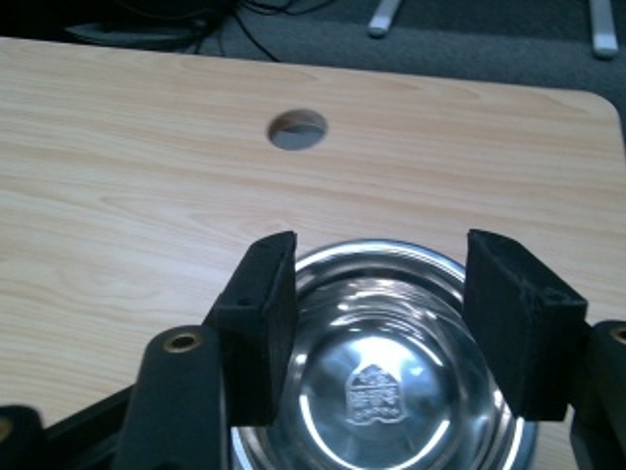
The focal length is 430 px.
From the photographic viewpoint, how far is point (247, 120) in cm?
35.9

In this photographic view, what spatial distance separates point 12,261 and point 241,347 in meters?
0.299

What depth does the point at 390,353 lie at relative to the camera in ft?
0.711

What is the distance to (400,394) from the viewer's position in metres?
0.207

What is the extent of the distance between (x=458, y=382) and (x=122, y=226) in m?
0.243

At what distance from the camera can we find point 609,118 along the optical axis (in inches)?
12.38

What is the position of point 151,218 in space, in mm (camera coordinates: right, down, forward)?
(-113, -12, 310)

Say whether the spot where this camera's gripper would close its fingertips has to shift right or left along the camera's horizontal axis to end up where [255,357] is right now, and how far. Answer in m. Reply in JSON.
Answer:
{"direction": "left", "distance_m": 0.028}

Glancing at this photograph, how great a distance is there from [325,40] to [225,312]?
1642 millimetres

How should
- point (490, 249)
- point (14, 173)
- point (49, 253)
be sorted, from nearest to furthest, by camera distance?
point (490, 249), point (49, 253), point (14, 173)

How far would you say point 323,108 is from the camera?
0.357 metres

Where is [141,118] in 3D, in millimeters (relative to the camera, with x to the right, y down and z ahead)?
(-145, -100, 376)

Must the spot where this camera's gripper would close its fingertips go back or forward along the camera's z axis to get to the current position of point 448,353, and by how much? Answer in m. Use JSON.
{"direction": "forward", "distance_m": 0.096}

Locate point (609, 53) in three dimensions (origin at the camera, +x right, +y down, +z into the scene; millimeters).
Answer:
(974, -596, 1312)

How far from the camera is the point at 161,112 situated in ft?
1.238

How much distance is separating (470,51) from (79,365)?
5.014 feet

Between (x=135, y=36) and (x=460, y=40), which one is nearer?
(x=460, y=40)

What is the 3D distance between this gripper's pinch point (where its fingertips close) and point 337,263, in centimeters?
10.0

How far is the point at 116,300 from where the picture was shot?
0.276 metres

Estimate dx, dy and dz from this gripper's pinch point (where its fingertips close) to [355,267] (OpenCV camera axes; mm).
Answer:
(3, 10, 100)

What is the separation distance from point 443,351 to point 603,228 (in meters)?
0.148

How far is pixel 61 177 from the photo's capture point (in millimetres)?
345

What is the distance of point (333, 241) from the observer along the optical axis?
0.280m

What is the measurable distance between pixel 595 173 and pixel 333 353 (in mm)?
228

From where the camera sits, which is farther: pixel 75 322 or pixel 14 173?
pixel 14 173

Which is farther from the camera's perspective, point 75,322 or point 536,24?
point 536,24

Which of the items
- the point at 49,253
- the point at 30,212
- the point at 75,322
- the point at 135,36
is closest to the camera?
the point at 75,322
